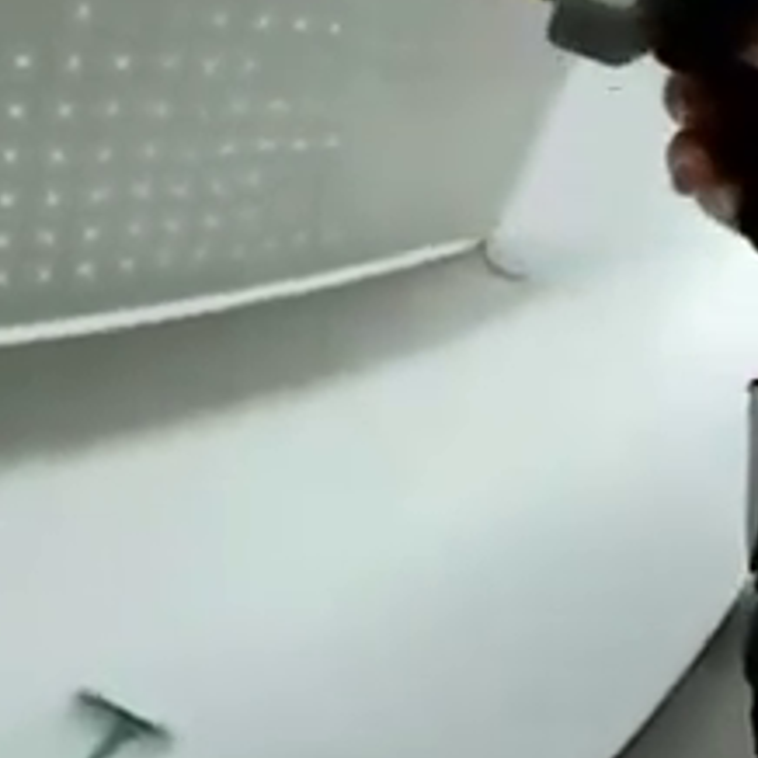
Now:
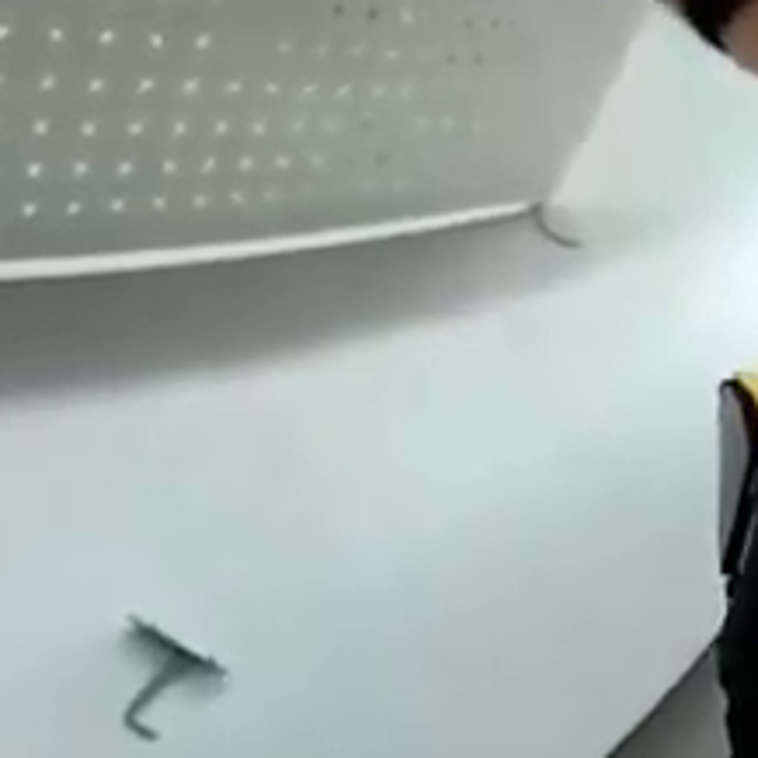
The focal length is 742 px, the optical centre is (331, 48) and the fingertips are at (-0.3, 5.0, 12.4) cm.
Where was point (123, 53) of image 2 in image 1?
[34, 125]
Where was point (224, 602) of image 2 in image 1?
[176, 664]
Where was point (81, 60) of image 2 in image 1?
out of view
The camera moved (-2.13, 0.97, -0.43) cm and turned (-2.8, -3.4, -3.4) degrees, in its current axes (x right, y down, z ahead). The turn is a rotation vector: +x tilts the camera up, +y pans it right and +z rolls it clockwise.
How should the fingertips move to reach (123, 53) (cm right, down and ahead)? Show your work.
Match in image 1: (34, 125)
Lens distortion: too large to triangulate
Estimated depth ~ 34.8 cm
Right of the camera ~ -10.0 cm
Down from the camera ~ 0.3 cm
Offset = (right, down, depth) - fingertips = (-10.0, 0.3, 34.8) - (-0.3, 5.0, 12.4) = (-9.7, -4.7, 22.4) cm
Between the fingers? no
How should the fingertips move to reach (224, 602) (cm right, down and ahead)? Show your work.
Match in image 1: (176, 664)
Lens distortion: too large to triangulate
Estimated depth ~ 24.5 cm
Right of the camera ~ -4.5 cm
Down from the camera ~ 23.3 cm
Offset = (right, down, depth) - fingertips = (-4.5, 23.3, 24.5) - (-0.3, 5.0, 12.4) = (-4.2, 18.3, 12.1) cm
Between the fingers? no
